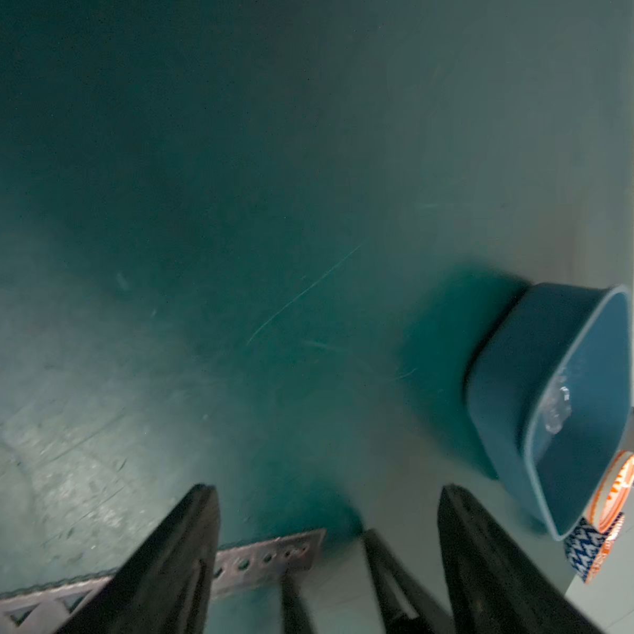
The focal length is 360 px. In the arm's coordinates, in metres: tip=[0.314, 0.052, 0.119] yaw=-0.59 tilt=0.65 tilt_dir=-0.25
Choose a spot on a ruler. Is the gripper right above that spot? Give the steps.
Ruler: pixel (268, 560)
Going straight down, the gripper lands at: (210, 372)
Error right in the picture ≈ 0.026 m
Error up in the picture ≈ -0.131 m
Picture right, in the arm's axes = (cos(yaw), sin(yaw)) = (cos(-0.59), sin(-0.59)) = (0.831, -0.556)
Picture up, in the arm's axes = (-sin(yaw), cos(yaw)) = (0.556, 0.831)
Move = error right × picture right + error up × picture up = 0.026 × (0.831, -0.556) + (-0.131) × (0.556, 0.831) = (-0.051, -0.123) m
Target = tip + move = (0.314, 0.052) + (-0.051, -0.123) = (0.263, -0.071) m
Length of the move = √((-0.051)² + (-0.123)²) = 0.133 m
Lined up (within 0.02 m)? 0.133 ≥ 0.02, so no
